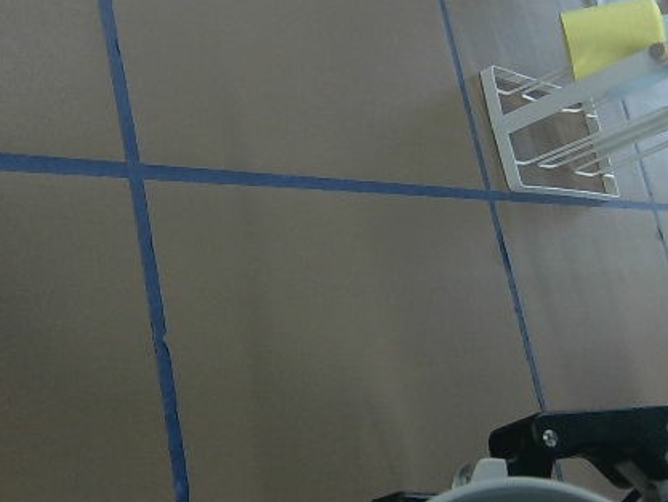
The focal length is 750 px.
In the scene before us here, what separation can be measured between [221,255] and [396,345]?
0.15m

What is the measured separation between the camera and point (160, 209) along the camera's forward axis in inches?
17.44

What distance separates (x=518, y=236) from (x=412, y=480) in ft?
0.89

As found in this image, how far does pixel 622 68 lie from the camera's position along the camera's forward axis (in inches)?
25.91

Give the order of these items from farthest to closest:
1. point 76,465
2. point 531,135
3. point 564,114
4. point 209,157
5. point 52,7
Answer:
point 564,114 → point 531,135 → point 209,157 → point 52,7 → point 76,465

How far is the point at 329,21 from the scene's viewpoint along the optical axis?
0.61 m

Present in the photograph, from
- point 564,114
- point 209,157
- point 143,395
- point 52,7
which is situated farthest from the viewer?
point 564,114

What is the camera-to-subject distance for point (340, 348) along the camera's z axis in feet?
1.64

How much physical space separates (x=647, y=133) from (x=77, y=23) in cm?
55.1

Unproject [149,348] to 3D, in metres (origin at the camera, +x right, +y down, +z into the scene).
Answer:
(-0.102, 0.054, 0.409)

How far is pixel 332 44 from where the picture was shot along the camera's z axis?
1.968ft

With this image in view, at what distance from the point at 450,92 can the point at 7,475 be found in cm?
50.1

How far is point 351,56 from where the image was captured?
2.002 ft

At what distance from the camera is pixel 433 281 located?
1.927 ft

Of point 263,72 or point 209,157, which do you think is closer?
point 209,157

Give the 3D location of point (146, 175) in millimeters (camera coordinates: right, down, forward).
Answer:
(-113, -45, 443)

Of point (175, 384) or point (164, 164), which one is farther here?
point (164, 164)

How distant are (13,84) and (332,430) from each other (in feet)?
0.92

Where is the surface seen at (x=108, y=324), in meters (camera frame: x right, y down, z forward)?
(-0.122, 0.040, 0.397)

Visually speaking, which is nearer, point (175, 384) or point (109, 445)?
point (109, 445)

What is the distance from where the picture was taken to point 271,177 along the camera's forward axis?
1.673 feet

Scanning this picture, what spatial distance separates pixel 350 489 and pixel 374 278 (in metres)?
0.15

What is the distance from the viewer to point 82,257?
0.40 metres
